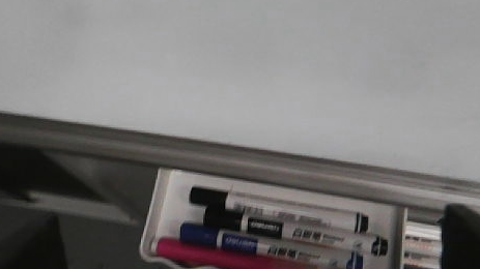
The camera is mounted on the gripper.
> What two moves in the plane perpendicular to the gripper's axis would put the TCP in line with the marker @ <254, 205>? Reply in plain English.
To line the gripper up with the marker @ <254, 205> in its own frame, it should move 3mm right and 146mm down.
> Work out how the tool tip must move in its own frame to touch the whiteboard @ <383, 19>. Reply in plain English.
Relative to the jaws and in their own frame, the whiteboard @ <383, 19> is 56mm right, 30mm up and 118mm forward.
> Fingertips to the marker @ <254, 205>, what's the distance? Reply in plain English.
Straight-line range from the fingertips to the marker @ <254, 205>: 293mm.
